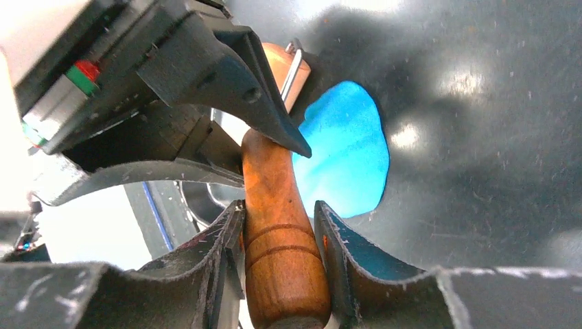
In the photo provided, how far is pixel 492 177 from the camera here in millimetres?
165

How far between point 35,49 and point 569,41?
8.18 inches

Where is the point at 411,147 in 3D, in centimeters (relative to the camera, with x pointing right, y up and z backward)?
(7.7, 1.3, -18.9)

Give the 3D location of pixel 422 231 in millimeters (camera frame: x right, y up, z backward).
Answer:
(85, -42, -192)

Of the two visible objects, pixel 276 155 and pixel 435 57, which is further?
pixel 435 57

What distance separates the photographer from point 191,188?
0.332m

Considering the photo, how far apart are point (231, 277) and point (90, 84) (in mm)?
72

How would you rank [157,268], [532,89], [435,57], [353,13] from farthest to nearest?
[353,13], [435,57], [532,89], [157,268]

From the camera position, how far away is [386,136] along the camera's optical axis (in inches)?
7.79

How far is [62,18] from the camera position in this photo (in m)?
0.068

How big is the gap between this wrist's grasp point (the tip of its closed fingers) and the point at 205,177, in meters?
0.044

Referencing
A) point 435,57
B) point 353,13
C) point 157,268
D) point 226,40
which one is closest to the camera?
point 157,268

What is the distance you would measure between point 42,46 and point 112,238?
481 millimetres

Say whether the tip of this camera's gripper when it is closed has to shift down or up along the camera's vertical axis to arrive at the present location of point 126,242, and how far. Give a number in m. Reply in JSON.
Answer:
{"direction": "down", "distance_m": 0.093}

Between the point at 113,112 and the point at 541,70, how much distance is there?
7.67 inches

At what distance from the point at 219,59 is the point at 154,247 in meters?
0.381

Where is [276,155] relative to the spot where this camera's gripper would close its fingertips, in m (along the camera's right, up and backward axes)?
(-0.004, 0.026, -0.004)

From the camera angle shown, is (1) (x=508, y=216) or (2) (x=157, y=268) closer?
(2) (x=157, y=268)

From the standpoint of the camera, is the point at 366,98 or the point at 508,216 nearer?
the point at 508,216

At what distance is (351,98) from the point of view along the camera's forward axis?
207 millimetres

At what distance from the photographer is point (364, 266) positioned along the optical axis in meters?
0.073

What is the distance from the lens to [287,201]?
0.412 feet

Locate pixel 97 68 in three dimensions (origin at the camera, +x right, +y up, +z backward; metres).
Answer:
(-0.053, 0.027, -0.080)

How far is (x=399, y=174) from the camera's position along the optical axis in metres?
0.196

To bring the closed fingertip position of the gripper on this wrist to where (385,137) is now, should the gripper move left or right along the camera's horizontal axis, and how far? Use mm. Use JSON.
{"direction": "right", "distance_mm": 67}

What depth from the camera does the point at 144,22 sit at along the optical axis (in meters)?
0.073

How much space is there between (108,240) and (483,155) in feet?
1.736
